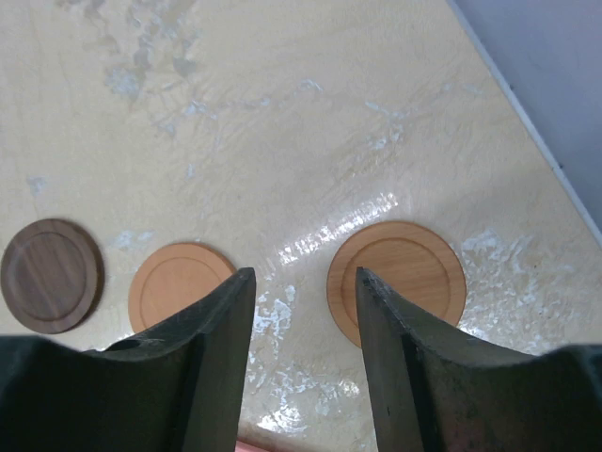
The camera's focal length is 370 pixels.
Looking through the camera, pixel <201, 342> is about 0.077 meters away.
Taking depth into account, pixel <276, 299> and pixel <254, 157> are 0.103 meters apart.
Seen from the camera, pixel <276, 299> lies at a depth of 0.262 meters.
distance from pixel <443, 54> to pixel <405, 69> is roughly 0.026 meters
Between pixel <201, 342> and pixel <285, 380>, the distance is 0.200 meters.
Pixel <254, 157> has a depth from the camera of 0.268 meters.
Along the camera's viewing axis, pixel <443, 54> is 0.248 meters out.
